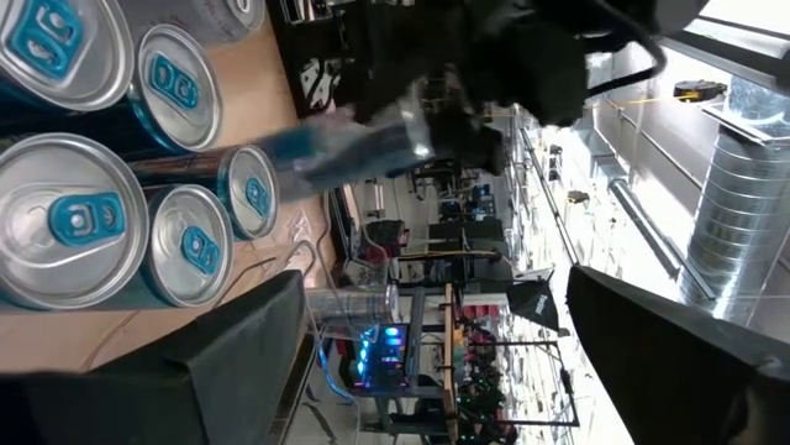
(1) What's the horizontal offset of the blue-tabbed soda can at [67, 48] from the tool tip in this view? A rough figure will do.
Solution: It's 0.11 metres to the left.
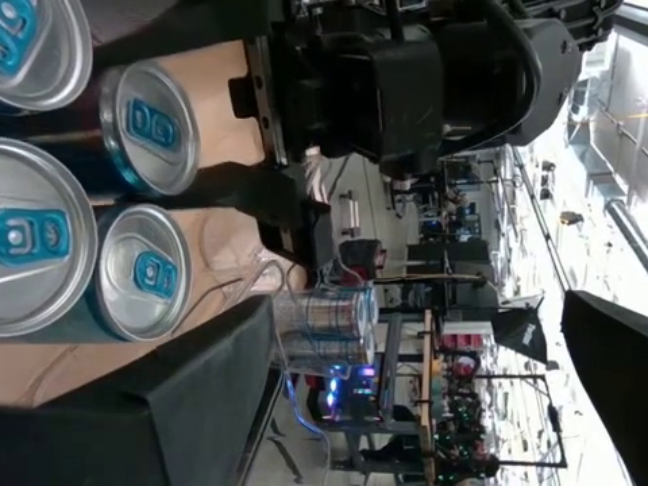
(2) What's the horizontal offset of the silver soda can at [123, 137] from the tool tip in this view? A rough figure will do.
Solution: It's 0.10 metres to the left.
